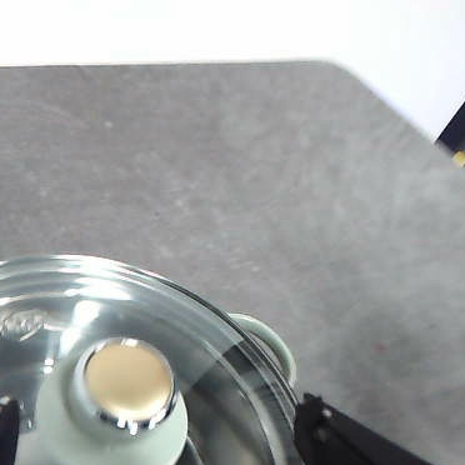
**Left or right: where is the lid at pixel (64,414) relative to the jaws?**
left

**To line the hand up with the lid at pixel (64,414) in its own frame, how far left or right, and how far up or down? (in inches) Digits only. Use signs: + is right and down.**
-1.6, 2.5

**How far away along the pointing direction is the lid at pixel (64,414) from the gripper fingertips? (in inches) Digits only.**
4.0

